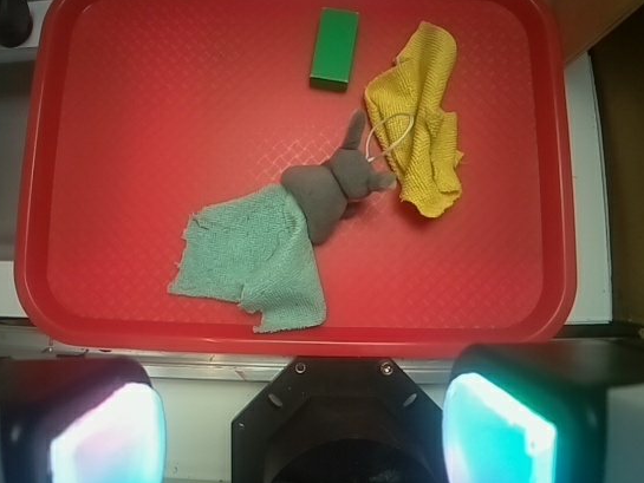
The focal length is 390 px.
Query: Roughly how far is the yellow cloth at [418, 113] from the light blue cloth at [258, 255] in the actual scene? I need it in centimeters. Round it. Return JSON.
Result: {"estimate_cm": 15}
Query: Estimate, in the real 3D scene, the distance from the red tray at [147, 90] to the gray animal at [329, 182]. I need it in centimeters. Round it. Return JSON.
Result: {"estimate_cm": 17}
Query: Say how far the green block at [333, 47] is from point [7, 52]. I need it in centimeters. Round it. Return JSON.
Result: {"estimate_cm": 28}
Query: Would you say the green block at [333, 47] sits under 50 centimeters away from the camera? Return JSON.
Result: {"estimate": true}
Query: Please compute the straight-line distance between point [479, 287] and point [145, 45]. I need it in centimeters. Round it. Return JSON.
Result: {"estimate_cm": 32}
Query: Could you estimate how far the yellow cloth at [418, 113] is from the camera? I need it in centimeters. Round it. Return JSON.
Result: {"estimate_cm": 27}
